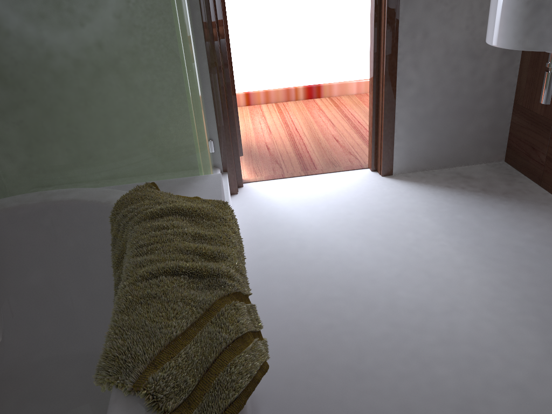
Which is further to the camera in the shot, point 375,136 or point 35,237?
point 375,136

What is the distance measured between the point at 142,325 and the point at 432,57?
1915mm

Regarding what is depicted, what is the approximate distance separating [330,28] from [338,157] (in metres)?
1.40

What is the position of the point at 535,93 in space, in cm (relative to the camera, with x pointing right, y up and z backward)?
(119, 52, -220)

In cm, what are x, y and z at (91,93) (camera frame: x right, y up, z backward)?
(-54, 33, -140)

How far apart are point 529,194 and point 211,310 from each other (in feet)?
6.02

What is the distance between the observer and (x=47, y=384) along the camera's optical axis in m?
1.31

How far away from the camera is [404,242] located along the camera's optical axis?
1.92 m

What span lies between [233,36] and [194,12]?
1.63m

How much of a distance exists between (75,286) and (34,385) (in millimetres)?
284

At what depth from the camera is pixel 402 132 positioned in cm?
238

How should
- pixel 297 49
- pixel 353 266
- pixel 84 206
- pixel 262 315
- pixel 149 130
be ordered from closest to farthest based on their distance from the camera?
pixel 84 206
pixel 149 130
pixel 262 315
pixel 353 266
pixel 297 49

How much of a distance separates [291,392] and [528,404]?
609 mm

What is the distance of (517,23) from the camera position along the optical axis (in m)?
1.63

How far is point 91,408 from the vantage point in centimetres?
123

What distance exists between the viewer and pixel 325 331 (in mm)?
1510

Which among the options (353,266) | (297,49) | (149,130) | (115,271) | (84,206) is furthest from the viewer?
(297,49)

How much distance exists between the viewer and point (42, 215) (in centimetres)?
138

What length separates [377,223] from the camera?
6.79ft

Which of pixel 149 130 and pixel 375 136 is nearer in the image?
pixel 149 130

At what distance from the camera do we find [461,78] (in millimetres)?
2289

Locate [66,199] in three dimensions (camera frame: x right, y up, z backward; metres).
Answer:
(-0.61, 0.02, -1.39)

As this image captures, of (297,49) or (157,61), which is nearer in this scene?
(157,61)
